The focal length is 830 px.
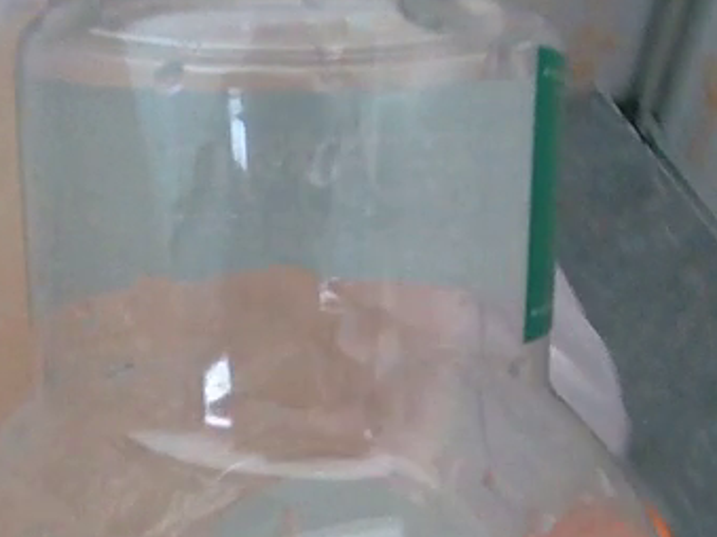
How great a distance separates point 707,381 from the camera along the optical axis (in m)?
0.551

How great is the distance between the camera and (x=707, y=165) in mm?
714

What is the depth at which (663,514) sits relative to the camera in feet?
1.629

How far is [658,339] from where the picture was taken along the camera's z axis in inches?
22.50

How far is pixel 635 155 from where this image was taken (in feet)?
2.222

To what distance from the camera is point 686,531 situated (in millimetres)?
489

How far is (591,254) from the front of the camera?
61.9 cm

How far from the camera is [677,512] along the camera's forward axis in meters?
0.497

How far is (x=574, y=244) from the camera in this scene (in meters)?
0.626
